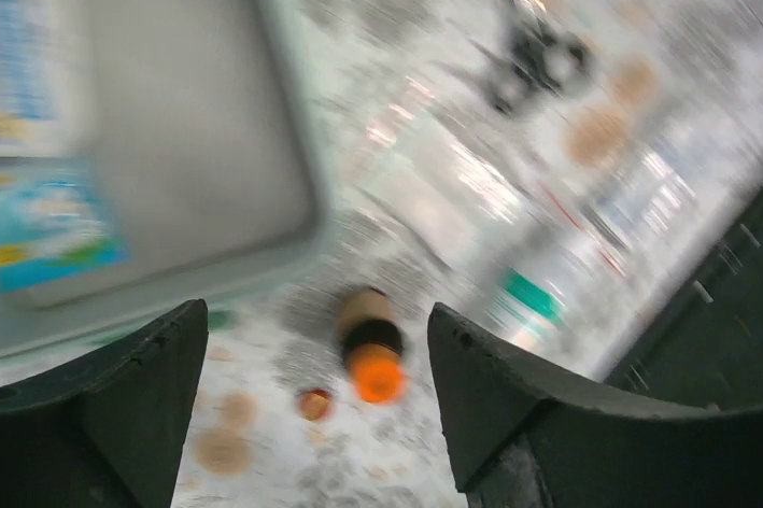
For alignment with the scissors, what lateral step should the arm take?
[1] left 15.1 cm
[2] right 15.1 cm
2
What is the depth gap between the gripper fingertips and the scissors, along the approach direction only?
[1] 20.9 cm
[2] 13.0 cm
[3] 33.5 cm
1
